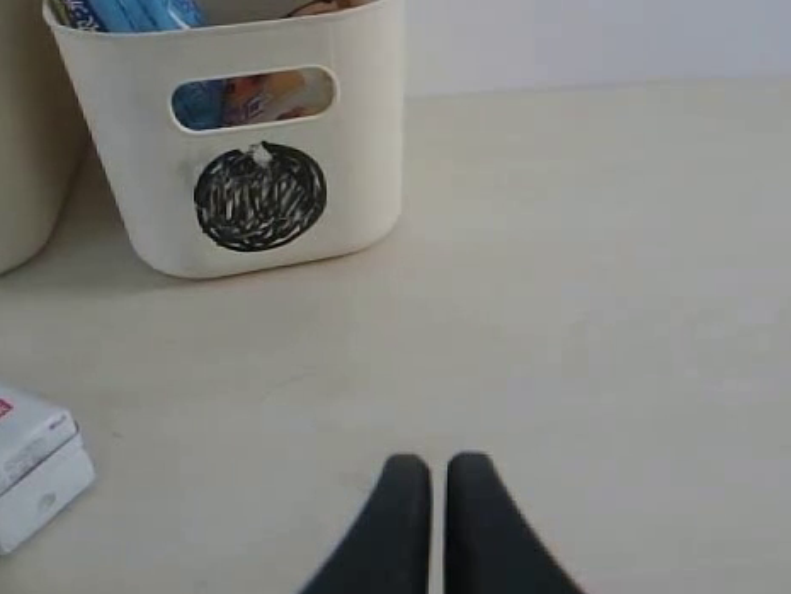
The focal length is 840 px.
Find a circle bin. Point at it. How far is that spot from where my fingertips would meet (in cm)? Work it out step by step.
Where the fingertips would meet: at (446, 510), depth ≈ 12.0 cm
Circle bin: at (341, 154), depth ≈ 43.8 cm
Ahead = object depth - fingertip depth = 43.8 - 12.0 = 31.8 cm
Right of the fingertips ≈ -5.6 cm
Down from the fingertips ≈ -10.2 cm
Distance = √(ahead² + right² + down²) = √(31.8² + (-5.6)² + (-10.2)²) = 33.9 cm
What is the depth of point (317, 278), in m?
0.468
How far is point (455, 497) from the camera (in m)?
0.105
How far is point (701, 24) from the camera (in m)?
0.649
